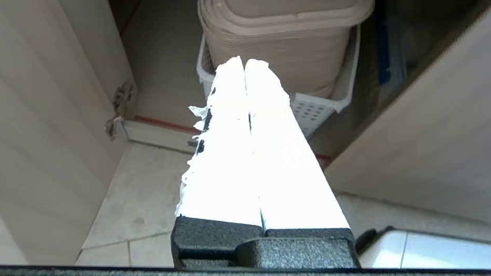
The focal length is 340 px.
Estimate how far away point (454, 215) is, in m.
0.725
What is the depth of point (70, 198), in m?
0.535
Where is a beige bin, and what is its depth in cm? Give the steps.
Location: (280, 13)
Opposite edges: (199, 12), (347, 40)
Size in the image = √((347 − 199)² + (40 − 12)²) = 151 px
Real size ≈ 22.5 cm
Depth = focal length × real size / size in the image = 340 × 22.5 / 151 = 50.7 cm
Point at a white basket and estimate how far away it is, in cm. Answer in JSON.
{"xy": [313, 108], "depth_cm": 57.1}
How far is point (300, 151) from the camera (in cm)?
8.5
